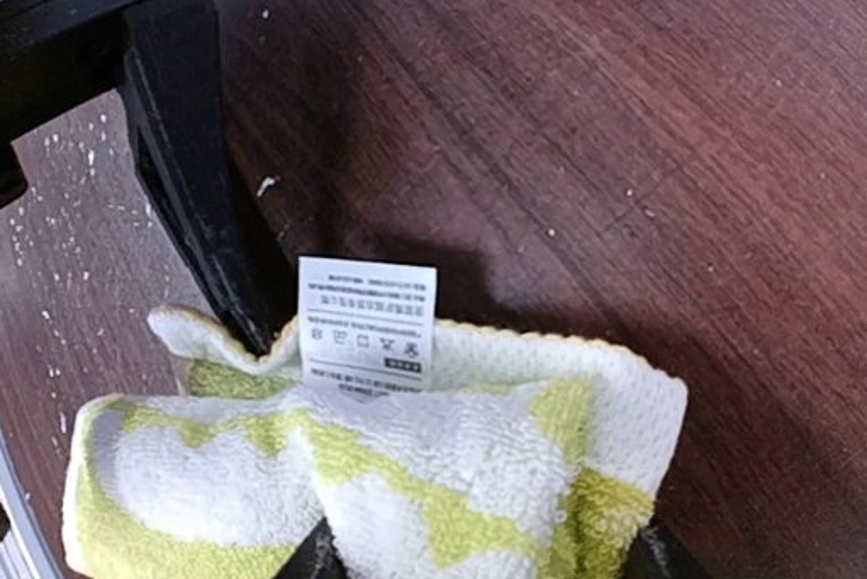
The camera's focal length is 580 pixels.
### What is the vertical displacement of the towel @ (484, 500) from the gripper axis in the gripper's own frame?
(1) 1.0 inches up
(2) 1.0 inches down
1

